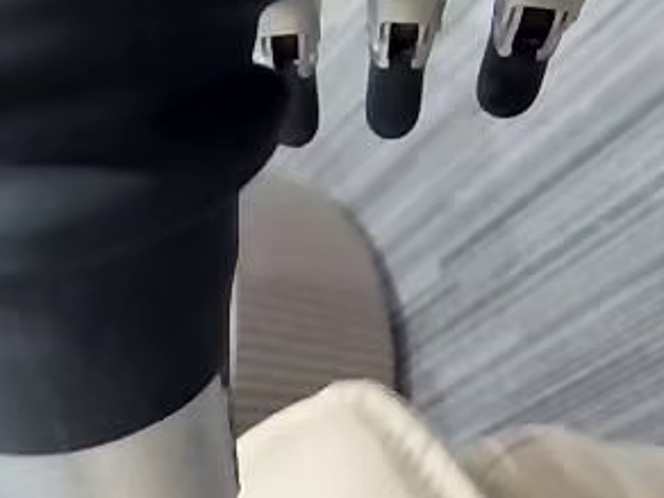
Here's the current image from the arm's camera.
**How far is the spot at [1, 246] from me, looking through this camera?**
Approximately 6.0 centimeters.

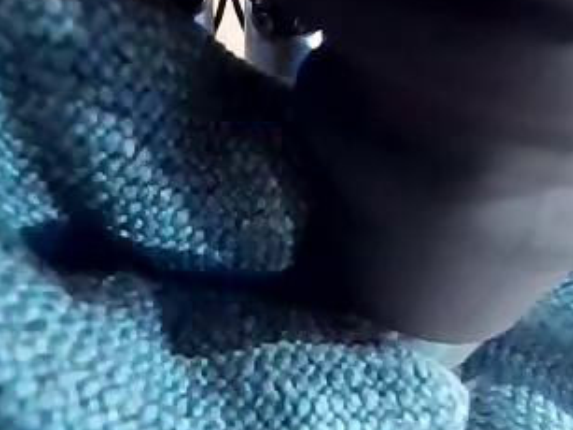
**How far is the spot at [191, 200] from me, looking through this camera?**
Approximately 6.9 centimeters.

